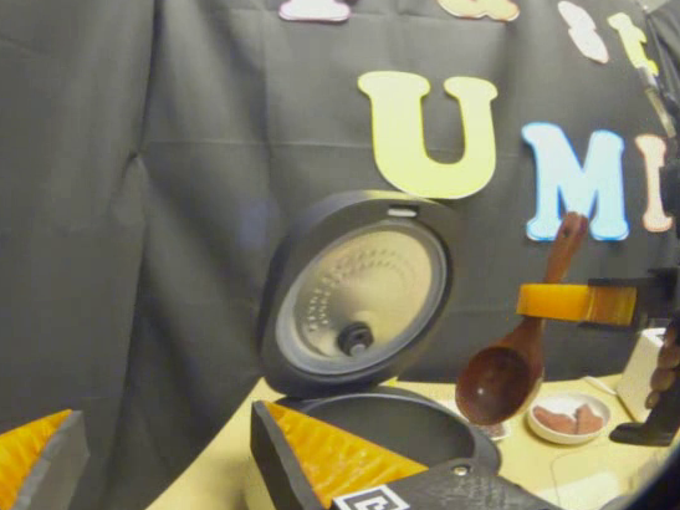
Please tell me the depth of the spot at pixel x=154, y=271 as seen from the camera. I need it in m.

0.872

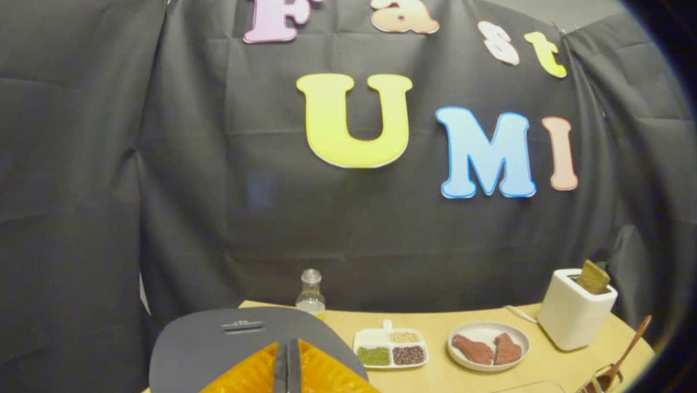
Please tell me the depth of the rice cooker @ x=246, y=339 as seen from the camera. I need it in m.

0.274

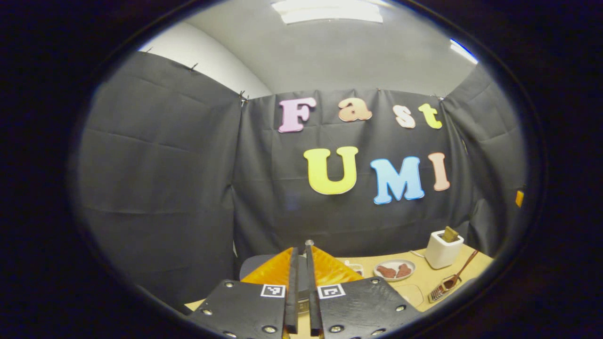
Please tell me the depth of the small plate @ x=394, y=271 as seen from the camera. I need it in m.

0.440

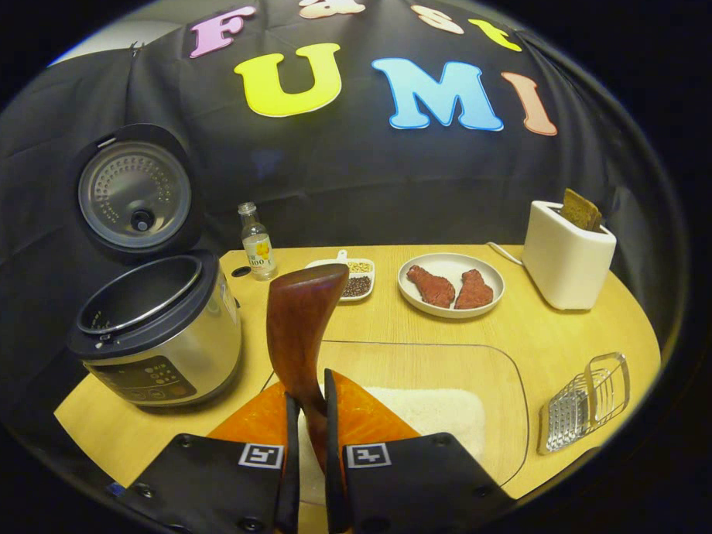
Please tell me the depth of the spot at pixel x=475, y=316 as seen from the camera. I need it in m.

0.390

